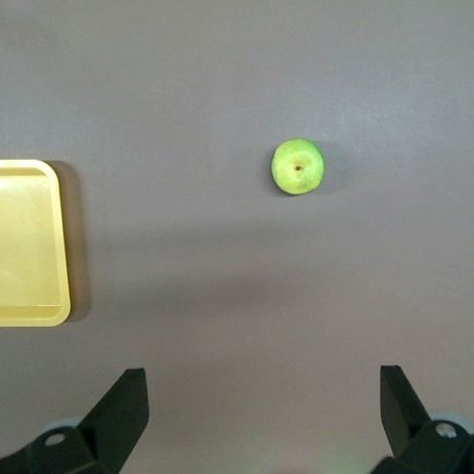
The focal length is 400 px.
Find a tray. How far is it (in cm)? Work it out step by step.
Position in the image: (11, 239)
Endpoints: (16, 160), (16, 326)
Apparent size = 326 - 160 = 166 px
Real size ≈ 26.3 cm
Distance = focal length * real size / apparent size = 400 * 26.3 / 166 = 63.4 cm
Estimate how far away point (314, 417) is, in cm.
67.4
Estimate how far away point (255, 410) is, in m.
0.675
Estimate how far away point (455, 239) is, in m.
0.620
